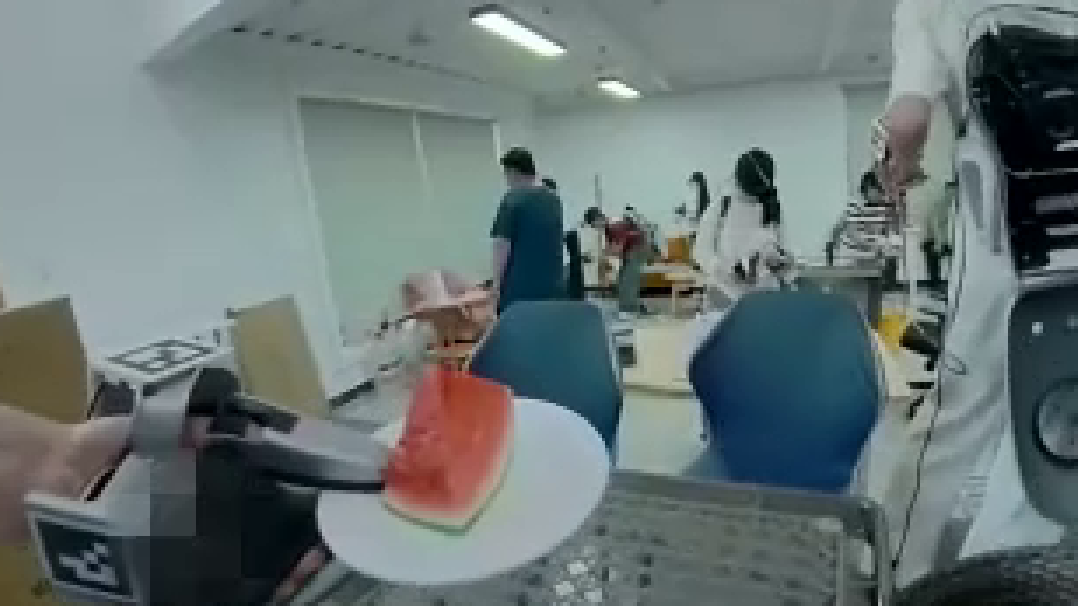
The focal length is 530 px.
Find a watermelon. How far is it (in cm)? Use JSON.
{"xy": [453, 446], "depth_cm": 25.0}
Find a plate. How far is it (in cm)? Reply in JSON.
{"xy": [505, 509], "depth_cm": 24.7}
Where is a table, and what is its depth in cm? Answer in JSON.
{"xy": [733, 555], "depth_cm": 60.5}
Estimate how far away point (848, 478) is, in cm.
107.0
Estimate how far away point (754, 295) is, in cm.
122.7
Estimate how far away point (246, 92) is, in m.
3.386
